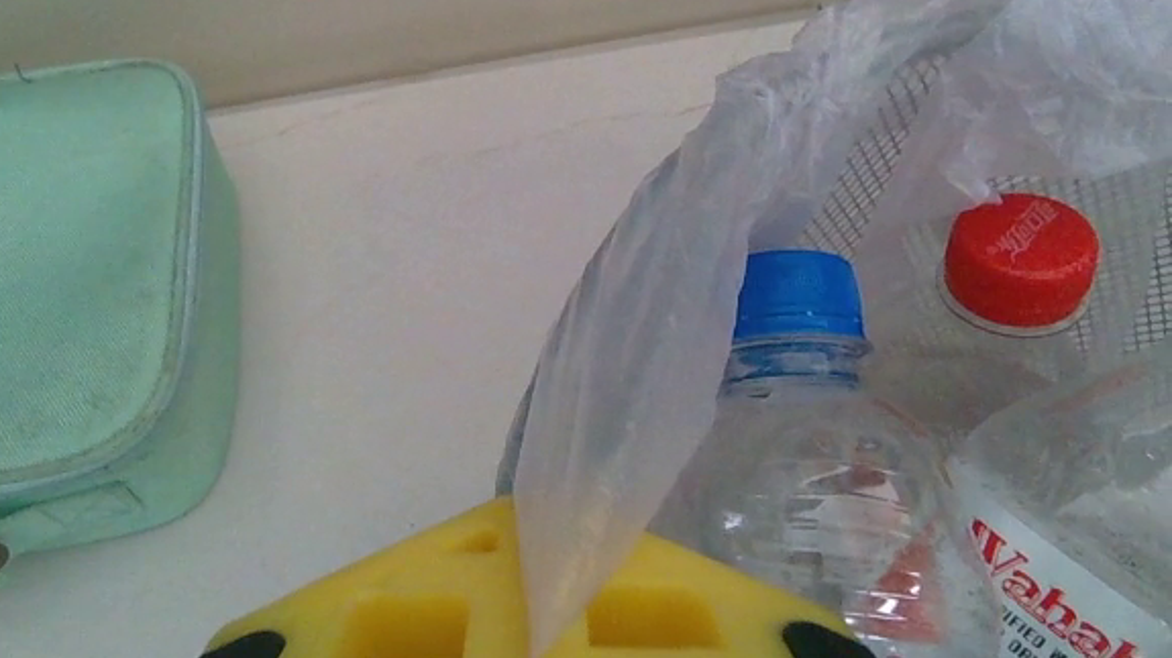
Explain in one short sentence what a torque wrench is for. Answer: A torque wrench tightens a bolt or nut to a specific torque.
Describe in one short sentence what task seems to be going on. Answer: The gripper seems to be handling a plastic bag liner around some bottles in a mesh container.
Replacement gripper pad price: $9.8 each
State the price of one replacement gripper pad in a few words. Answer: $9.8 each
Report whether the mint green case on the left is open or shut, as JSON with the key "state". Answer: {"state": "shut"}
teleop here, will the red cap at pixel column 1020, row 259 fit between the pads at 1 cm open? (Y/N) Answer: N
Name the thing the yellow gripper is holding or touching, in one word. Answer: Bag
